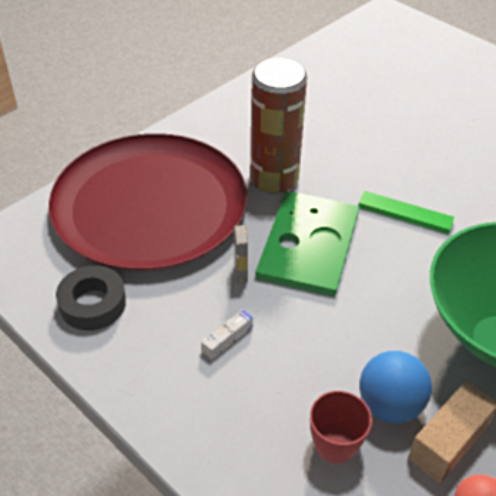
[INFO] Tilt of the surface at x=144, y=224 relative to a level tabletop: 0°
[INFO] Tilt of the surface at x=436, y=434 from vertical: 90°
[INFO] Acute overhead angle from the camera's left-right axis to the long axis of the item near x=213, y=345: 46°
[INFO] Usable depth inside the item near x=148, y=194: 1.4 cm
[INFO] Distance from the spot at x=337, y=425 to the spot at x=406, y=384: 6.9 cm
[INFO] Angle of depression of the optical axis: 47°
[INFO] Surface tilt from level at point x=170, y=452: 0°
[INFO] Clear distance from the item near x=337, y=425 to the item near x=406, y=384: 0.9 cm
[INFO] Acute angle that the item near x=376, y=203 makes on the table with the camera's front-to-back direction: 67°
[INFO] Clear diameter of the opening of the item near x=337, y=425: 4.4 cm
